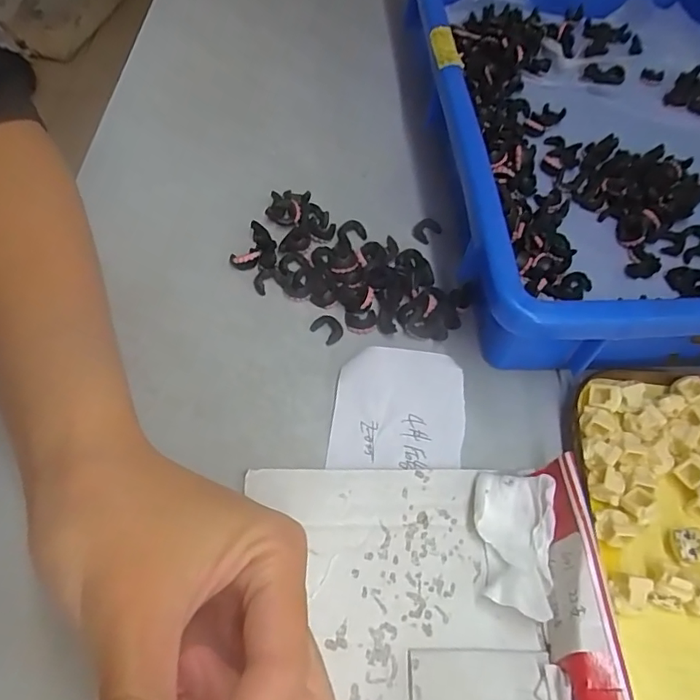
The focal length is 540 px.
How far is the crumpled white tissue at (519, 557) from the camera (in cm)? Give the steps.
Endpoints: (543, 475), (540, 623)
Real size ≈ 6.0 cm
Apparent size = √((543 - 540)² + (623 - 475)²) = 148 px
Distance = focal length × real size / apparent size = 540 × 6.0 / 148 = 21.9 cm
